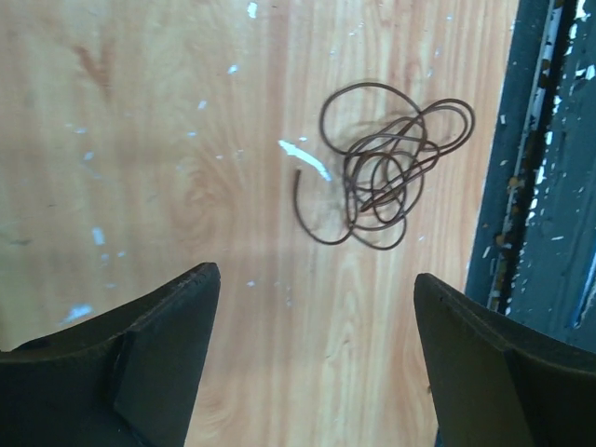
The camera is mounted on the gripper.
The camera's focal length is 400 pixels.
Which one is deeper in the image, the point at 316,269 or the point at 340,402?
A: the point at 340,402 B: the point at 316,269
A
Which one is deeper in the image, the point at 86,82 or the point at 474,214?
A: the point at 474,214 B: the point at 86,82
A
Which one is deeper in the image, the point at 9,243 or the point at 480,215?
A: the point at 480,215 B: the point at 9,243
A
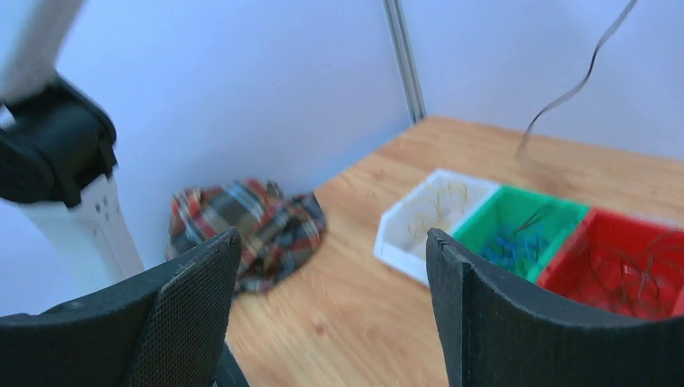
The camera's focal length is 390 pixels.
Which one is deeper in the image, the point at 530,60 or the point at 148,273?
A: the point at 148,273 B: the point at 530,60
B
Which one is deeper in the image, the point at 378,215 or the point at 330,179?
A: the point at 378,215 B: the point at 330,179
B
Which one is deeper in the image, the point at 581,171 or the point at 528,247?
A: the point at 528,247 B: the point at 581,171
B
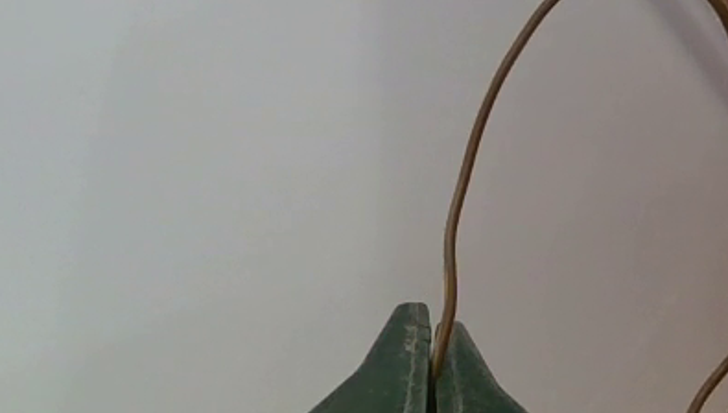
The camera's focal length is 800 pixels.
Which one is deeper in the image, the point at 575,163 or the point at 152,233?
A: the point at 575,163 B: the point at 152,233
A
